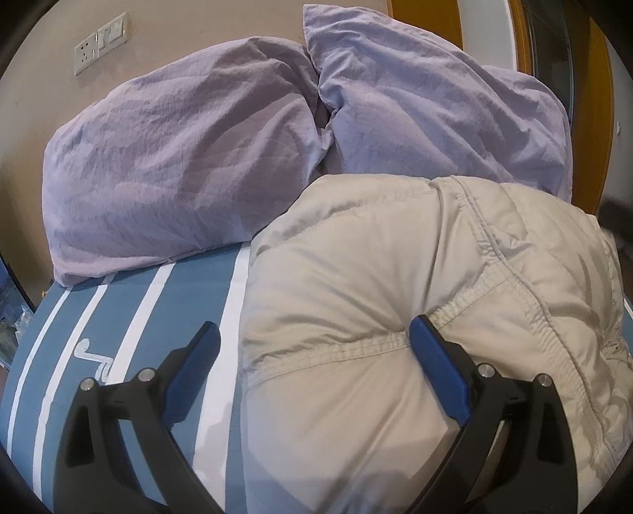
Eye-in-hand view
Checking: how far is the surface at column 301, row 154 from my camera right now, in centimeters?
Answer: 31.4
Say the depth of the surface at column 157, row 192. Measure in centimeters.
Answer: 26.4
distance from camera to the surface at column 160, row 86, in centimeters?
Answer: 22.4
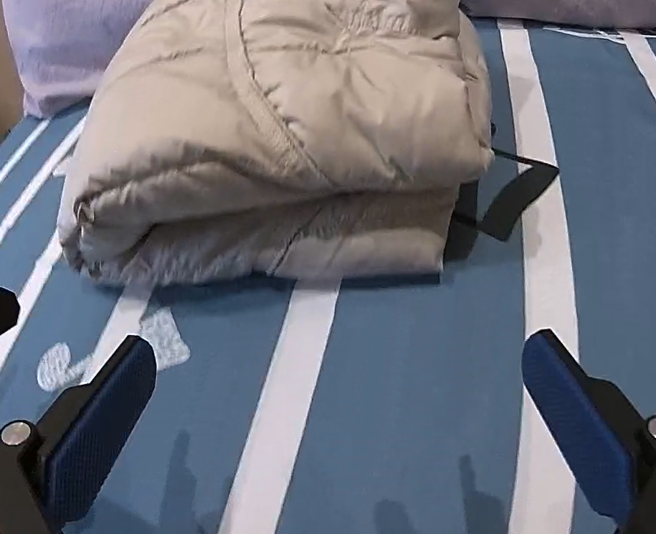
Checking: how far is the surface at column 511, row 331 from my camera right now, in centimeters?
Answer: 20.5
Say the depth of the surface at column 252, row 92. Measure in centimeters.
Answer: 20.2
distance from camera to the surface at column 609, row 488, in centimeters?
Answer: 6.3
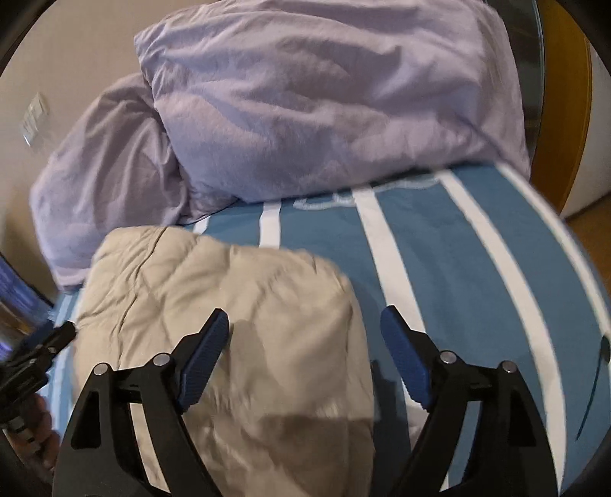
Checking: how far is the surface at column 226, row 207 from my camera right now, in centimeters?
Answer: 37.5
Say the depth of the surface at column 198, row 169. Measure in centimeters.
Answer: 30.0
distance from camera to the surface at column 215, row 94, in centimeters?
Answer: 23.2
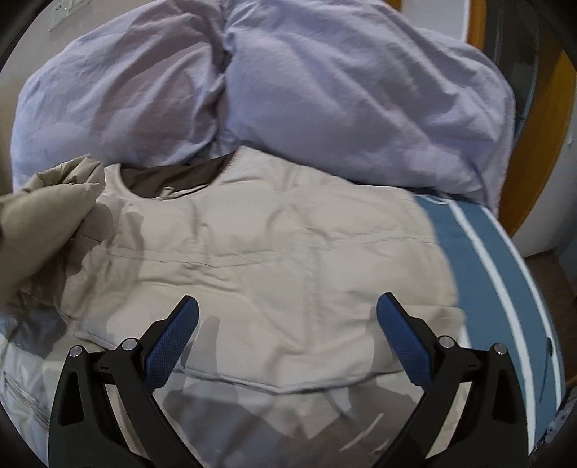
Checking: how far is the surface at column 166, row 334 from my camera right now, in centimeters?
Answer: 7.4
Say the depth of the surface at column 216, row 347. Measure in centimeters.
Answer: 10.9
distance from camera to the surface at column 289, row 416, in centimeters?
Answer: 9.1
